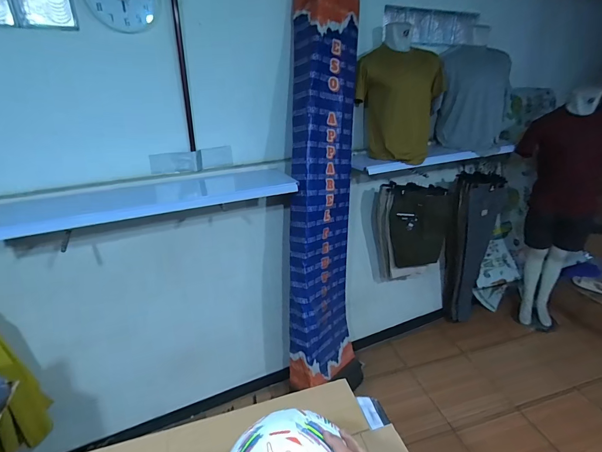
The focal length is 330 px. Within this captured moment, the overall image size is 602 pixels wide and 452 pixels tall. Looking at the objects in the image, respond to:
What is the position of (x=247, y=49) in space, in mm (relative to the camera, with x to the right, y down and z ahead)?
(-242, -800, 1483)

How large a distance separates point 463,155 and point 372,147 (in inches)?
19.85

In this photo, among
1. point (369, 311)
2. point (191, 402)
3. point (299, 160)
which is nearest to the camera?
point (299, 160)

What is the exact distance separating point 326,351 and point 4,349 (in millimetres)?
1349

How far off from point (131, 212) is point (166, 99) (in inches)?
21.96

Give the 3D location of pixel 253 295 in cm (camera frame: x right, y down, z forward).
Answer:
(-26.4, 38.5, 181.5)

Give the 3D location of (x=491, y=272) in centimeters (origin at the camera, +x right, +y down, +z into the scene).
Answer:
(131.0, 32.0, 225.7)

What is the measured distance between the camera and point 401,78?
4.965 ft

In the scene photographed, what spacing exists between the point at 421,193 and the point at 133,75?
1.497 m

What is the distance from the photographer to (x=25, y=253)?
1386 millimetres

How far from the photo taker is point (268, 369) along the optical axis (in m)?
1.842

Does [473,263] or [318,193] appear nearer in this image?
[318,193]

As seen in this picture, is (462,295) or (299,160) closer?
(299,160)

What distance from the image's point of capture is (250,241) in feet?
5.731

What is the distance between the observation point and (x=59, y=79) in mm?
1380

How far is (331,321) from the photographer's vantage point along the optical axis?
1796mm

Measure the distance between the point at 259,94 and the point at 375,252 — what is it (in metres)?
1.140

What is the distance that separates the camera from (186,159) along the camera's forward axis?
5.113ft

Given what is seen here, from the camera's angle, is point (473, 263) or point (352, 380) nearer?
point (352, 380)

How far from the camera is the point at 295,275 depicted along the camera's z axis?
1589mm

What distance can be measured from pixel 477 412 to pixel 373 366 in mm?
628

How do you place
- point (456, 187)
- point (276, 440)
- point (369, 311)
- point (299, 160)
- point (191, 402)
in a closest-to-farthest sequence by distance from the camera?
point (276, 440) < point (299, 160) < point (191, 402) < point (456, 187) < point (369, 311)

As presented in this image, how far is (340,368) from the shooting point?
181.4cm
